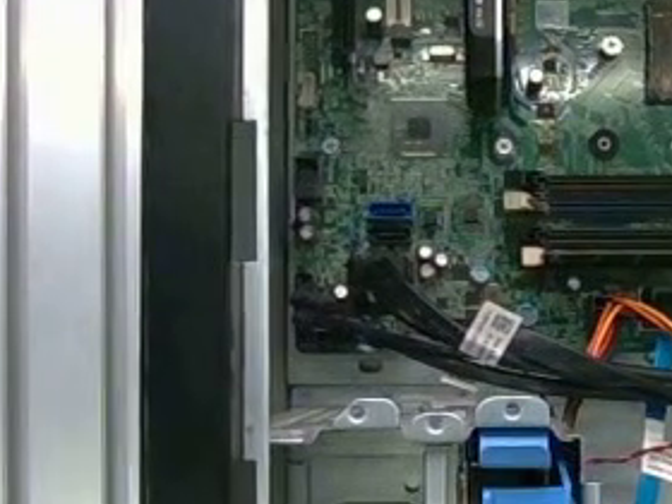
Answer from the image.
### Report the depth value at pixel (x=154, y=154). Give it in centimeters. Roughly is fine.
approximately 22 centimeters

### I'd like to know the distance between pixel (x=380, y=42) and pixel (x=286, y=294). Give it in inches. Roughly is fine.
approximately 4 inches

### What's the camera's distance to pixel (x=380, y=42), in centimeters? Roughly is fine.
approximately 38 centimeters

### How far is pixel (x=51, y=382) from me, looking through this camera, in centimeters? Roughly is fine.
approximately 40 centimeters

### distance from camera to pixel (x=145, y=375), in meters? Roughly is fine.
approximately 0.21 meters

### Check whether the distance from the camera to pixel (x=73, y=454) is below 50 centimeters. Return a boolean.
true

